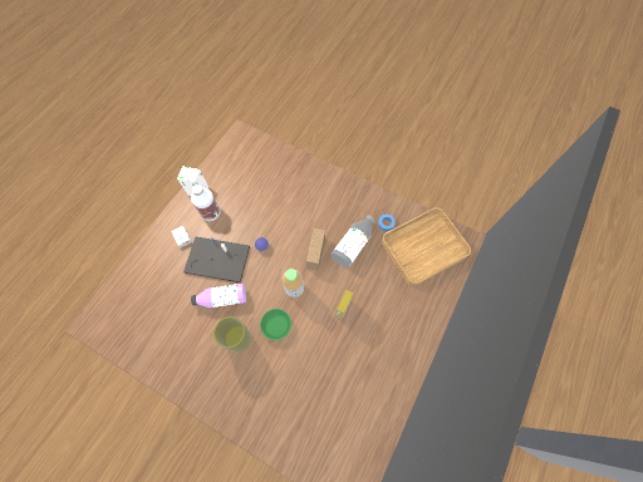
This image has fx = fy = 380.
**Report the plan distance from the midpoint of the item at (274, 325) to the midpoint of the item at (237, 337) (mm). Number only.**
115

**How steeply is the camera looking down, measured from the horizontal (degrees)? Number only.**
67

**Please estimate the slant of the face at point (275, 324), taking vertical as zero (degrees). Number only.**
90

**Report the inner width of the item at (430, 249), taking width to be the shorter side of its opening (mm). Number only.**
177

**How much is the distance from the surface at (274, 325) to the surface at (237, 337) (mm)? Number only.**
108

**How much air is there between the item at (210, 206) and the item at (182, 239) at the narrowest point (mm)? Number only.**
63

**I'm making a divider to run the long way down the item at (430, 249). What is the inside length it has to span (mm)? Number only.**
216

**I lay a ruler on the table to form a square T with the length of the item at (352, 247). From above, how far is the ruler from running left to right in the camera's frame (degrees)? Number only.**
35

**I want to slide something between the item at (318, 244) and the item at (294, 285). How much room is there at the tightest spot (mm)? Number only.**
44

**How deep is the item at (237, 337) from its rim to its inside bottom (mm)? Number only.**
110

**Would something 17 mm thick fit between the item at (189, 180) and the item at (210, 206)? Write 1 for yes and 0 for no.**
1

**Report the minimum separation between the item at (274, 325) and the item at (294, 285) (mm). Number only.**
48

